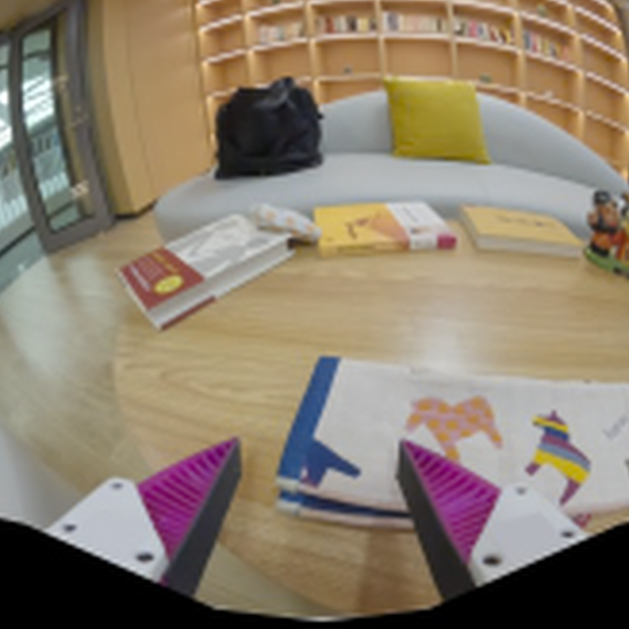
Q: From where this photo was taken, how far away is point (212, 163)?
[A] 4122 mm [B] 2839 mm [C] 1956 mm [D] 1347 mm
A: B
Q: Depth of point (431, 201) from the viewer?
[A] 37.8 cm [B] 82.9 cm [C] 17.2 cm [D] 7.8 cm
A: B
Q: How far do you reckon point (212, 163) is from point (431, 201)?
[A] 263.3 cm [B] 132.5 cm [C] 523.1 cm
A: A
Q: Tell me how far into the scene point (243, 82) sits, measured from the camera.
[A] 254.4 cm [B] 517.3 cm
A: A
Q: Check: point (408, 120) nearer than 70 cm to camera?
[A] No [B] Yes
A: A
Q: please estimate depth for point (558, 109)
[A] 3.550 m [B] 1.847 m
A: B
